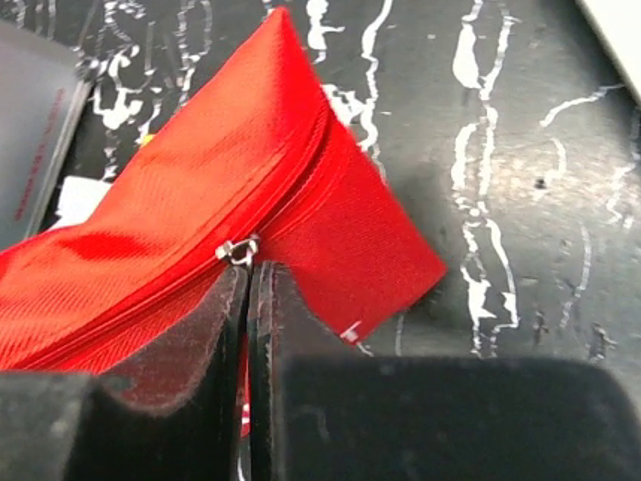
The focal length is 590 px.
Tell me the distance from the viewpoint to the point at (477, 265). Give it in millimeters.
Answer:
Approximately 247 millimeters.
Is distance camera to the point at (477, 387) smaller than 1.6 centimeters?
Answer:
No.
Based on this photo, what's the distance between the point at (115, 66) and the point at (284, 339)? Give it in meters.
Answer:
Approximately 0.264 meters.
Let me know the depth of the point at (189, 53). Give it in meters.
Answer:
Approximately 0.293 meters.
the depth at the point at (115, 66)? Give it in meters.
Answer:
Approximately 0.308 meters.
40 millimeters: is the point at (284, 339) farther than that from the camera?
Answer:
Yes.
